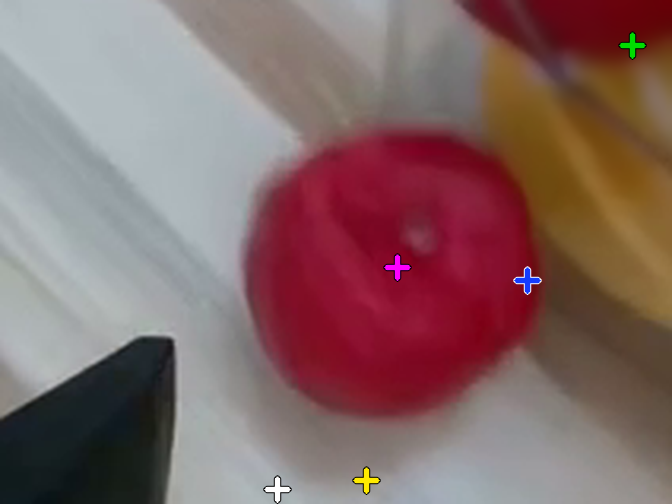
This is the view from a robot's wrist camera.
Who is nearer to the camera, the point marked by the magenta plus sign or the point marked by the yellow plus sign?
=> The point marked by the magenta plus sign.
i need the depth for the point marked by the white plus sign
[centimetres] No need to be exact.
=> About 24 cm.
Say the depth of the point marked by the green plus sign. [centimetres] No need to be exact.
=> About 20 cm.
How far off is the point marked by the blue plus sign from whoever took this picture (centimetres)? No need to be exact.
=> About 22 cm.
